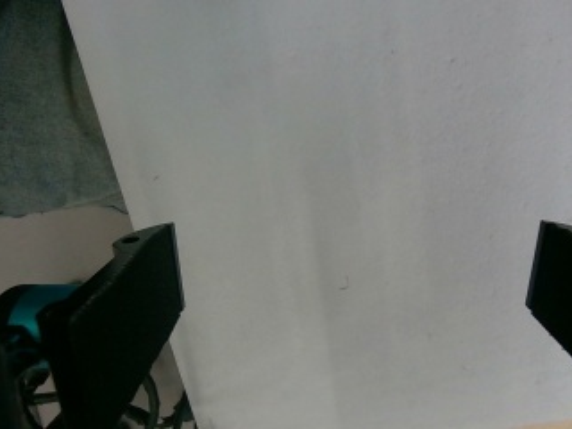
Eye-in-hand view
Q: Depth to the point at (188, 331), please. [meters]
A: about 0.214 meters
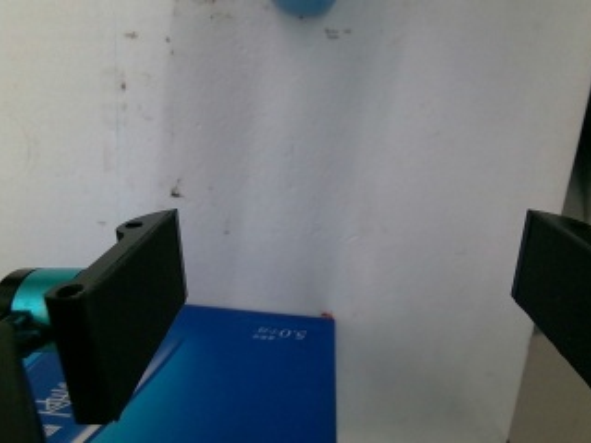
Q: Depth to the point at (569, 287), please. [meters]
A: about 0.081 meters
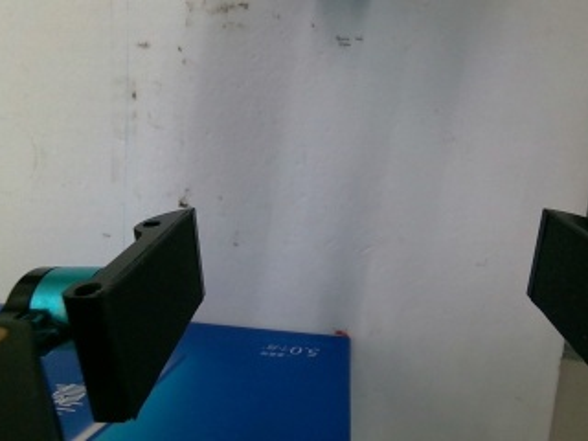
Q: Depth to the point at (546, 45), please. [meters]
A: about 0.226 meters
